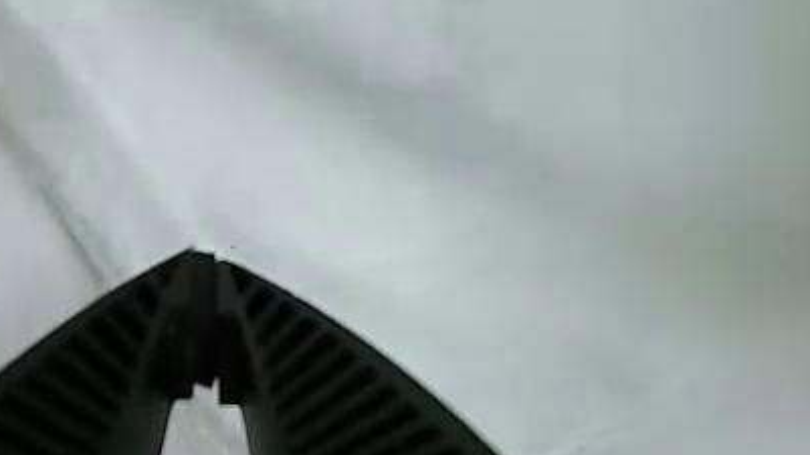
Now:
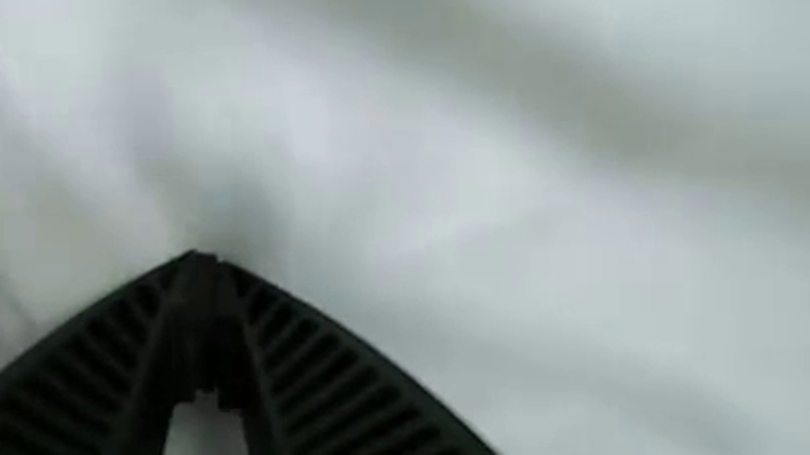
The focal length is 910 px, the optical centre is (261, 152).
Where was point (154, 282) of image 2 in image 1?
on the gripper
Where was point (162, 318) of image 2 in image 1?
on the gripper
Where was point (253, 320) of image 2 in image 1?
on the gripper
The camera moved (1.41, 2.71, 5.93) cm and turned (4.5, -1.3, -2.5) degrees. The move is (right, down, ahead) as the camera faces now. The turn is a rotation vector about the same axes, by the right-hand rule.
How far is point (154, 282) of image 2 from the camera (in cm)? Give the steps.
Match in image 1: it moves with the camera, so can't triangulate
Estimated depth ≈ 12.1 cm
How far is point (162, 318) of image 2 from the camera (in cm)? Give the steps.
Match in image 1: it moves with the camera, so can't triangulate
Estimated depth ≈ 11.3 cm
